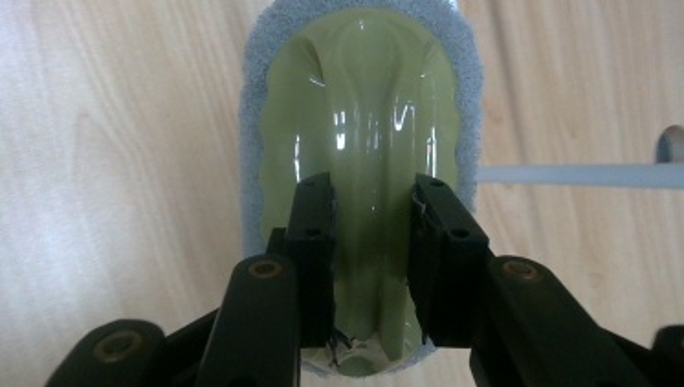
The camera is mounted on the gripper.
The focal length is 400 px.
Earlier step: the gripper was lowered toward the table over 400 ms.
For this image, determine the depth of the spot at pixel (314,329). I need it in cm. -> 8.0cm
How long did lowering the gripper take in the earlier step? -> 400 ms
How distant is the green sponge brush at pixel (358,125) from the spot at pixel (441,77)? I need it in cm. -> 3.1cm
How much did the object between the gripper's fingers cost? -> The photo can't show what it cost, so I can't tell.
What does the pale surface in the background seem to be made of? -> It seems to be made of wood or a wood-look laminate.
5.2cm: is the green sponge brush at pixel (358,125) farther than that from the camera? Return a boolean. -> true
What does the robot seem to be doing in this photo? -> Gripping a cleaning tool
